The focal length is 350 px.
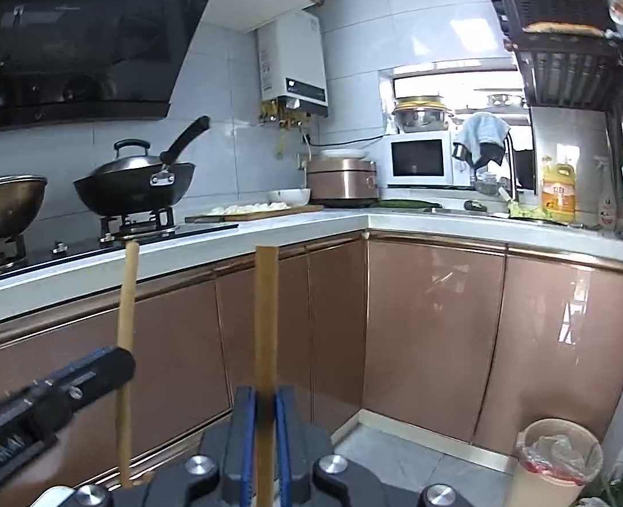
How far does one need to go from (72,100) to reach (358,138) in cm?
126.1

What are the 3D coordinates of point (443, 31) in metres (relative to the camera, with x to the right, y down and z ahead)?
(0.635, -1.036, 1.320)

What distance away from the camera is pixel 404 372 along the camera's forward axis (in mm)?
1111

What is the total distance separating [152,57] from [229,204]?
67.1cm

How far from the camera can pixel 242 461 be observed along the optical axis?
7.4cm

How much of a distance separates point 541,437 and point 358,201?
3.679 ft

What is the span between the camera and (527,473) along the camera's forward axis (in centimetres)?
64.2

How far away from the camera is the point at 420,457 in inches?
41.32

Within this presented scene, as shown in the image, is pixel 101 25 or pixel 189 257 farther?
pixel 101 25

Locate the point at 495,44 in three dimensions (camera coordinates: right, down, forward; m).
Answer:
(0.834, -0.944, 1.209)

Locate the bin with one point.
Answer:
[550, 481]

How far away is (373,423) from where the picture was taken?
3.998ft

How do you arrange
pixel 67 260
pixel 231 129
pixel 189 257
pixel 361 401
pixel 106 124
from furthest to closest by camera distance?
pixel 231 129 → pixel 361 401 → pixel 106 124 → pixel 189 257 → pixel 67 260

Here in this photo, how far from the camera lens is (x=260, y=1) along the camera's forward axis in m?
1.08

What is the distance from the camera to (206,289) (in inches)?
25.26

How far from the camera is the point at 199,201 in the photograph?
127.2 cm

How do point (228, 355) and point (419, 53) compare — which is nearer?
point (228, 355)

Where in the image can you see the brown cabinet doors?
(431, 329)

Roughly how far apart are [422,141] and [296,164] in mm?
606
